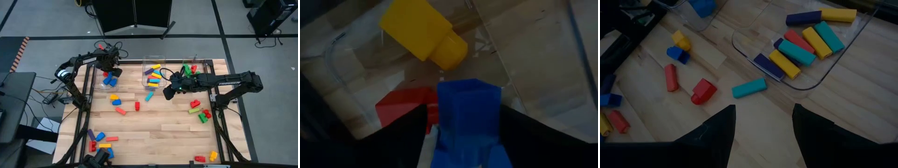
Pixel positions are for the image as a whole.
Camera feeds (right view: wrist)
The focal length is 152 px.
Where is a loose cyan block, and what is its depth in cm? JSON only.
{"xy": [748, 88], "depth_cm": 32.9}
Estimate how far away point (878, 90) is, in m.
0.274
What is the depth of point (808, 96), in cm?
30.4
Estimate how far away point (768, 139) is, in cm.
30.0
